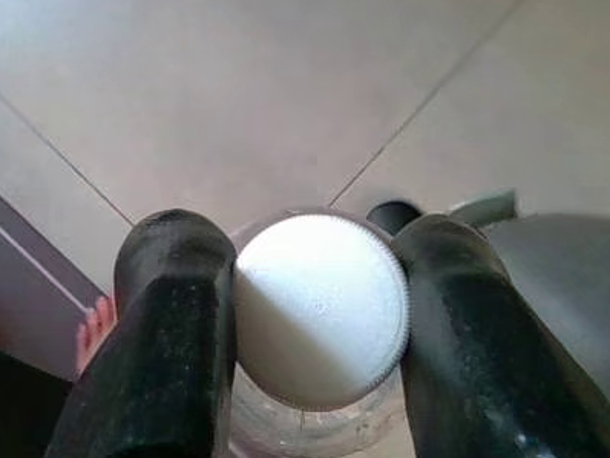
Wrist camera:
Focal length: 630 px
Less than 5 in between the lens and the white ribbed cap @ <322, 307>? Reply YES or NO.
YES.

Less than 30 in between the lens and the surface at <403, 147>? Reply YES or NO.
YES.

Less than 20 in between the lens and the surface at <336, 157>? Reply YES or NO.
NO.

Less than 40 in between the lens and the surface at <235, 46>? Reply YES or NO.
YES.

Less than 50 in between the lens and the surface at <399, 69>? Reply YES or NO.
YES.

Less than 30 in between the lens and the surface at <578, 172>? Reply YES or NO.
YES.

